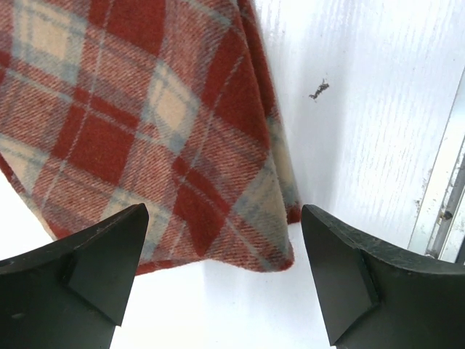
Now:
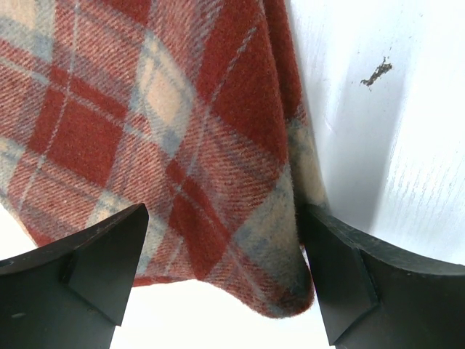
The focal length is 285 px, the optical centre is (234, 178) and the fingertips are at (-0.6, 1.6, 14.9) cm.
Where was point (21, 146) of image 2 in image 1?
[45, 153]
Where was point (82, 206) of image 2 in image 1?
[97, 202]
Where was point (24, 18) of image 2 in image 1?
[57, 51]
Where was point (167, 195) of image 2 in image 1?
[172, 187]
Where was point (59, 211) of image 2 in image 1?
[77, 207]
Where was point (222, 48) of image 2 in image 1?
[220, 70]
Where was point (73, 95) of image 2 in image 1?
[92, 110]
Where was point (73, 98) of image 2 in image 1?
[92, 113]
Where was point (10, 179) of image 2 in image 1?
[35, 181]
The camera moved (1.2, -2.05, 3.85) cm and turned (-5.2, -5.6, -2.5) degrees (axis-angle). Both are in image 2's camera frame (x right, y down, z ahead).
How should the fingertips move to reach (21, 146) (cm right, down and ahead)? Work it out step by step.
Match in image 1: (45, 153)
Lens distortion: small
With the camera's turn undone = (45, 153) rotated by (5.2, 5.6, 2.5) degrees = (82, 122)
Shift in x = 82 - 21 = 61 px
Pixels from centre = 82 - 234 = -152 px
Depth = (focal length * move right - pixels from centre * move ahead) / shift = (285 * 1.2 - (-152) * 3.85) / 61 = (342 - (-585.2)) / 61 = 927.2 / 61 = 15.2 cm
Right of the camera = (x - centre x) * depth / focal length = (21 - 234) * 15.2 / 285 = -11.4 cm
Down from the camera = (y - centre y) * depth / focal length = (146 - 178) * 15.2 / 285 = -1.7 cm
From the fingertips = (right, down, depth) - fingertips = (-11.4, -1.7, 15.2) - (-0.6, 1.6, 14.9) = (-10.8, -3.3, 0.3) cm
If I closed now, would that point be between the fingertips? no
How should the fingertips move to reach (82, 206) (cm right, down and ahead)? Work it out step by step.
Match in image 1: (97, 202)
Lens distortion: small
With the camera's turn undone = (97, 202) rotated by (5.2, 5.6, 2.5) degrees = (130, 170)
Shift in x = 130 - 82 = 48 px
Pixels from centre = 130 - 234 = -104 px
Depth = (focal length * move right - pixels from centre * move ahead) / shift = (285 * 1.2 - (-104) * 3.85) / 48 = (342 - (-400.4)) / 48 = 742.4 / 48 = 15.5 cm
Right of the camera = (x - centre x) * depth / focal length = (82 - 234) * 15.5 / 285 = -8.3 cm
Down from the camera = (y - centre y) * depth / focal length = (206 - 178) * 15.5 / 285 = 1.5 cm
From the fingertips = (right, down, depth) - fingertips = (-8.3, 1.5, 15.5) - (-0.6, 1.6, 14.9) = (-7.7, -0.1, 0.6) cm
If I closed now, would that point be between the fingertips? no
